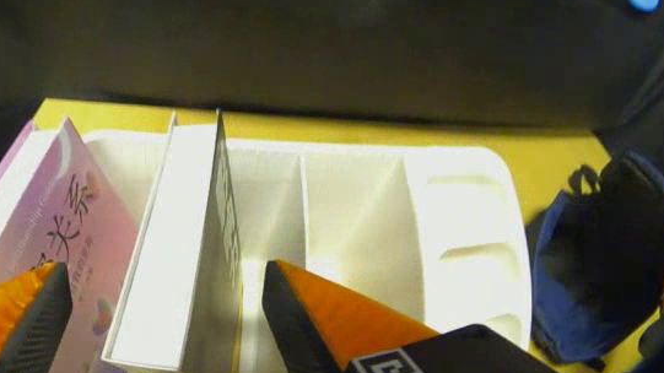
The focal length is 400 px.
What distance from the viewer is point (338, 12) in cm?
36.1

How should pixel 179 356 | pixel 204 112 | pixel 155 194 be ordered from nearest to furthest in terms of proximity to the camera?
pixel 179 356, pixel 155 194, pixel 204 112

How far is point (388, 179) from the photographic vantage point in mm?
331

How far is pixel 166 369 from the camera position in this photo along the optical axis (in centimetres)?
11.4

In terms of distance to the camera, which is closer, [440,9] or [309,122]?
[440,9]

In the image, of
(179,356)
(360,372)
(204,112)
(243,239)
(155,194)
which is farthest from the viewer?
(204,112)

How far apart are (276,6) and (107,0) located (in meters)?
0.17

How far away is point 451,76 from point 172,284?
1.457 ft

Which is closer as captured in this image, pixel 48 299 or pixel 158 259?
pixel 48 299

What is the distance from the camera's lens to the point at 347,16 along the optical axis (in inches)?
14.50

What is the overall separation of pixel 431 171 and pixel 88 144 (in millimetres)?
257

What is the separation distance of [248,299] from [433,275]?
0.615 ft

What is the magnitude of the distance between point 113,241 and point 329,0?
0.31 m

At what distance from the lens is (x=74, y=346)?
0.558 ft

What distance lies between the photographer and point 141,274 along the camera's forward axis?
0.14 meters

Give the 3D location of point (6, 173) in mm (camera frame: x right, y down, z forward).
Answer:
(-154, 1, 143)

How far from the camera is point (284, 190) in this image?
0.31m

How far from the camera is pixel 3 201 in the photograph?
0.13 m

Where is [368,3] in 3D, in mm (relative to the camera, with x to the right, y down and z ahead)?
(50, -199, 356)

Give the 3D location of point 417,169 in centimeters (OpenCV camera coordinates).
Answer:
(6.9, -1.2, 30.8)

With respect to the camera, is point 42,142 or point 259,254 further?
point 259,254

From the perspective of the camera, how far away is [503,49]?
44.5 cm

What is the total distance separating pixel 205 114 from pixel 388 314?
454mm
